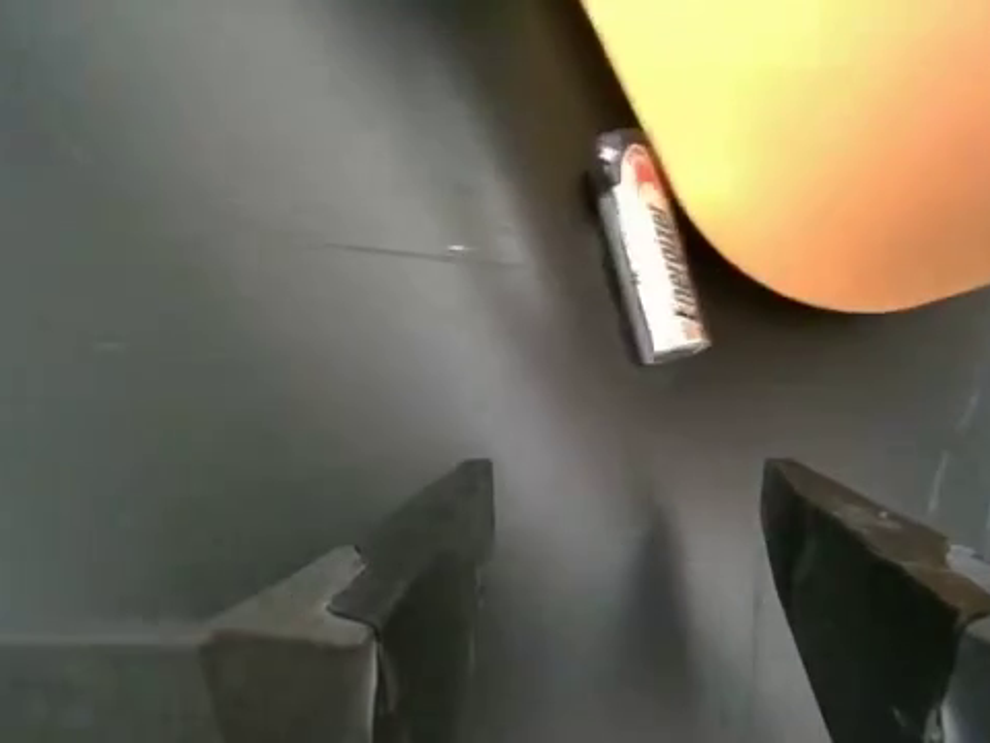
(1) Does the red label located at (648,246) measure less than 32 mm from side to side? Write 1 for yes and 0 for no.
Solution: 1
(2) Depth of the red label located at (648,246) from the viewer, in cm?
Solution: It's 13.7 cm away.
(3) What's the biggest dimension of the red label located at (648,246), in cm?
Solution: close to 5.0 cm
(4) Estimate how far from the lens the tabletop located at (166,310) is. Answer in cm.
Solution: 13.6 cm from the camera.
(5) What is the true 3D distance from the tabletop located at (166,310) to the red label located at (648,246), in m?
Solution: Straight line: 0.100 m.
